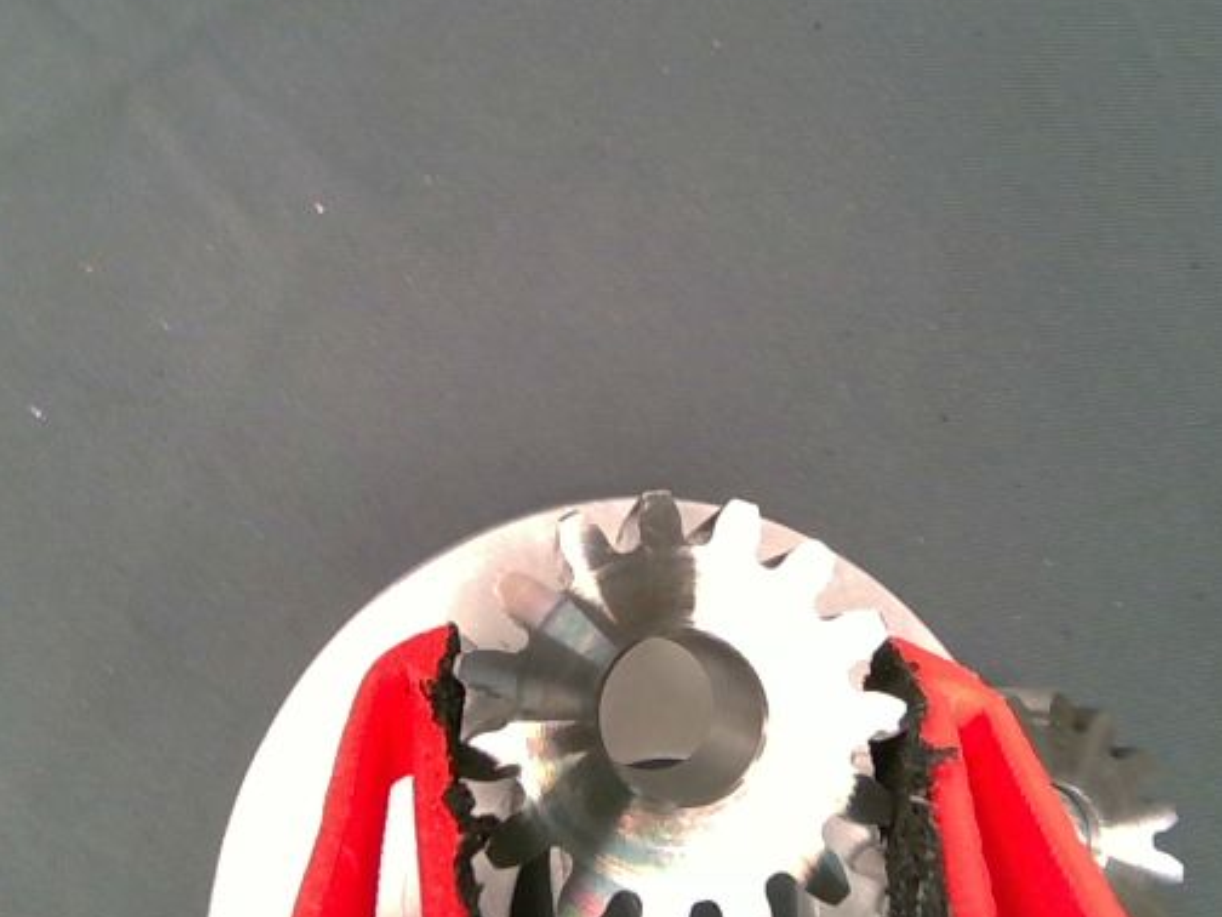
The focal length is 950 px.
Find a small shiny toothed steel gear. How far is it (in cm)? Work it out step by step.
Location: (682, 821)
Endpoints: (525, 645), (838, 817)
Apparent size = √((838 - 525)² + (817 - 645)²) = 357 px
Actual size ≈ 3.1 cm
Depth = focal length · actual size / apparent size = 950 · 3.1 / 357 = 8.2 cm
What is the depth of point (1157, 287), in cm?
20.2
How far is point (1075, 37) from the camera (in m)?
0.216
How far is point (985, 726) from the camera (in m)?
0.080
